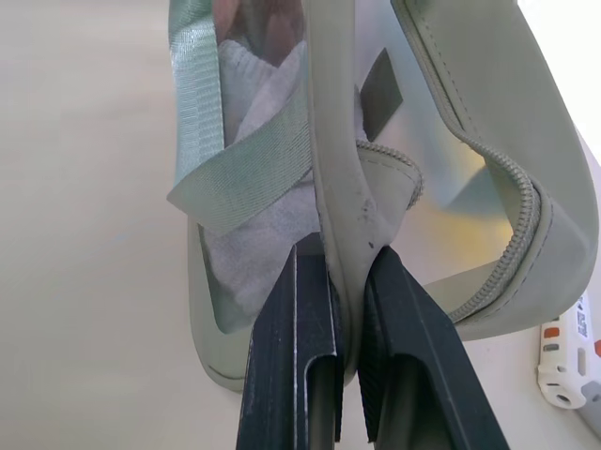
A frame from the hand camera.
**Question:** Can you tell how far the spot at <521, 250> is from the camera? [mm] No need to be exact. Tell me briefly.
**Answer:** Depth: 85mm.

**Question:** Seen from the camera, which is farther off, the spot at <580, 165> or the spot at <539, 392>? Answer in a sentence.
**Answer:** I think the spot at <539, 392>.

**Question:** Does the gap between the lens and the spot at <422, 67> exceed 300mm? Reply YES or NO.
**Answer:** NO.

